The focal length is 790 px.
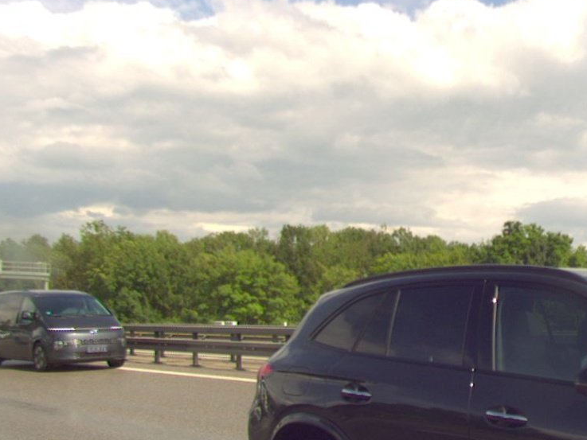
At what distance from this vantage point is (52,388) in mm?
16149

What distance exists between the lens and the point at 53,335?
793 inches

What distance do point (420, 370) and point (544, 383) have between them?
3.08 ft

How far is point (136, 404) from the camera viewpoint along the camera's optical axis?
12997mm

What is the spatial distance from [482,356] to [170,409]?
8.71 metres

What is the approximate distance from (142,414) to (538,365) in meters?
8.29

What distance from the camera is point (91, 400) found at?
536 inches

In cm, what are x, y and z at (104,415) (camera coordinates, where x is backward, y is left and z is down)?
(-1156, 254, 266)

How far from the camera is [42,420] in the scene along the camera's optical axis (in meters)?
11.1

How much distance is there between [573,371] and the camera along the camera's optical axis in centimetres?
431

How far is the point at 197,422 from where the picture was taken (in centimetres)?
1048

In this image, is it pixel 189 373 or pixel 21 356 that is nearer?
pixel 189 373

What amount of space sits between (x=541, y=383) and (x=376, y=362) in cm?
100

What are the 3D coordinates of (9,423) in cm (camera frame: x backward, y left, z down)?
(-1114, 361, 262)

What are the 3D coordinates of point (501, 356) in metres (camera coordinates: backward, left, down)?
(-4.21, -1.14, 0.73)

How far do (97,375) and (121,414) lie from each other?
7846 mm

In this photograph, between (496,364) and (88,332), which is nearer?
(496,364)

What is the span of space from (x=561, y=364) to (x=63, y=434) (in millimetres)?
7098

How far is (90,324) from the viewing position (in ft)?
68.8

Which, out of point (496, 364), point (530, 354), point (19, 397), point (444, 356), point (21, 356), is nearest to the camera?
point (444, 356)

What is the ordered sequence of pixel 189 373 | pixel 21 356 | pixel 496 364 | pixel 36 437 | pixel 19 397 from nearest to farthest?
pixel 496 364, pixel 36 437, pixel 19 397, pixel 189 373, pixel 21 356

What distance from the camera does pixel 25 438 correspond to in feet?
32.3

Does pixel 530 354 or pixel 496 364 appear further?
pixel 530 354
